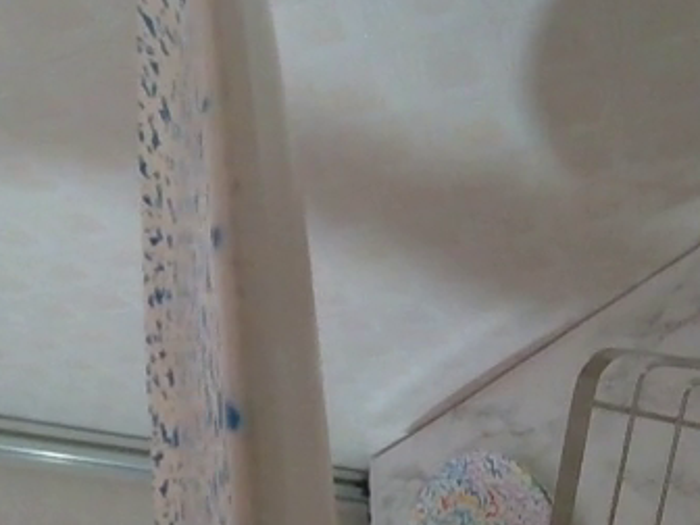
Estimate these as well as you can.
Prompt: From where this photo was taken, how far away is the surface at (526, 469)? Use cm. Roughly is fine.
Response: 63 cm.

Prompt: From where this photo was taken, how far away is the surface at (344, 3)? Use cm. Roughly is fine.
Response: 36 cm.

Prompt: From where this photo was taken, how far away is the surface at (634, 13)? Use cm. Roughly is fine.
Response: 37 cm.

Prompt: From where this photo was taken, how far away is the surface at (1, 278)? Use cm. Roughly is fine.
Response: 55 cm.

